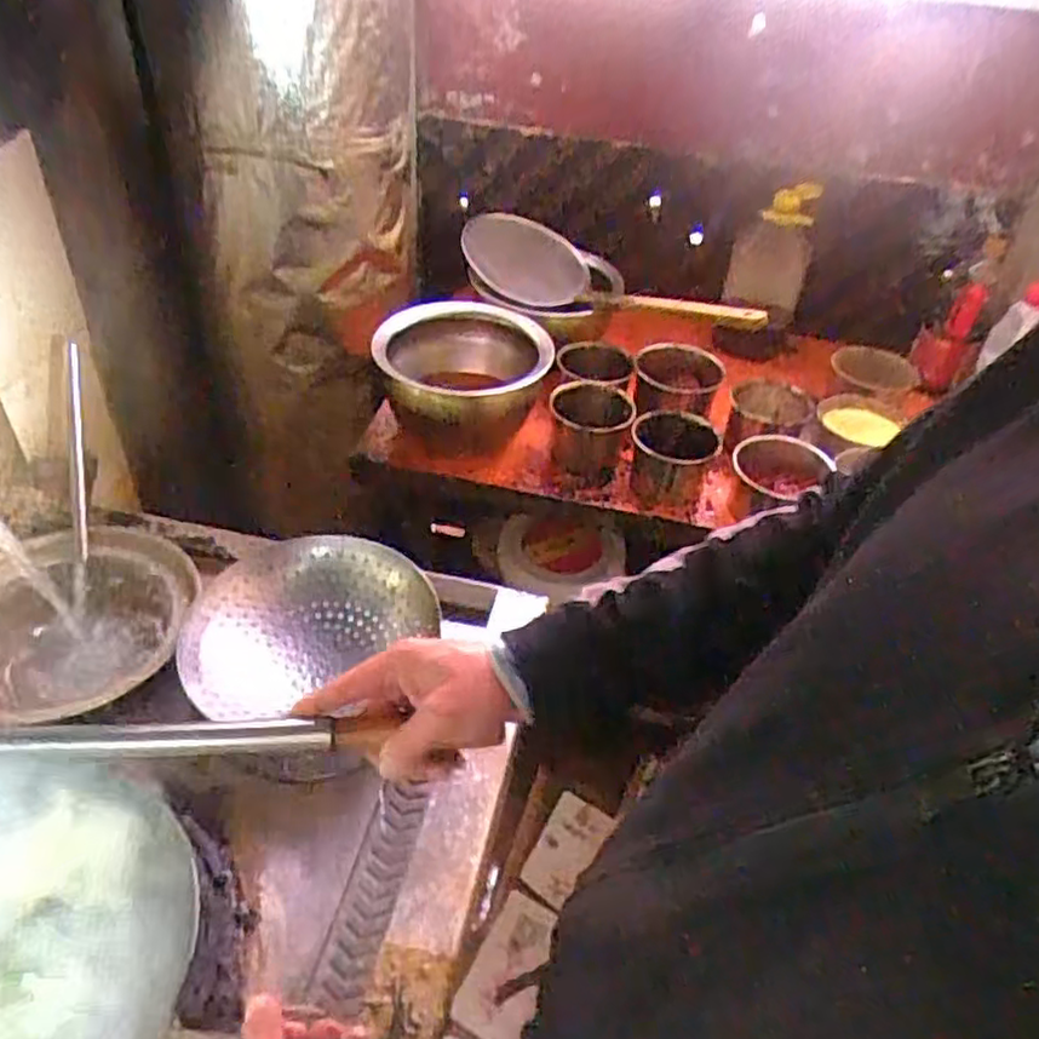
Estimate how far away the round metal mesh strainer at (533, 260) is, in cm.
150.7
